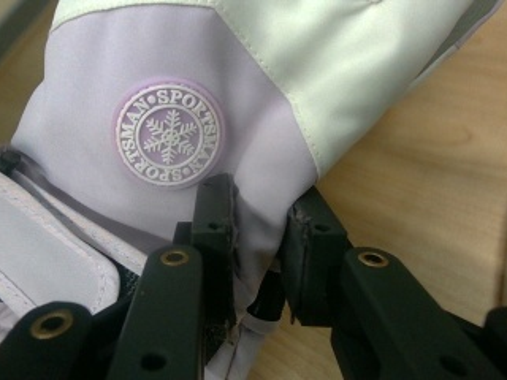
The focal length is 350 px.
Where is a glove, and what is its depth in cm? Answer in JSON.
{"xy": [122, 87], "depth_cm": 7.9}
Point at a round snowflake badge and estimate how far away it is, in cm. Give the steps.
Location: (168, 133)
Opposite edges: (116, 134), (222, 134)
Apparent span = 222 - 116 = 106 px
True span ≈ 2.6 cm
Distance from the camera = focal length · true span / apparent span = 350 · 2.6 / 106 = 8.6 cm
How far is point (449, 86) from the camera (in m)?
0.19
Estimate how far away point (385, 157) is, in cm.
18.9
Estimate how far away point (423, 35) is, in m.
0.08
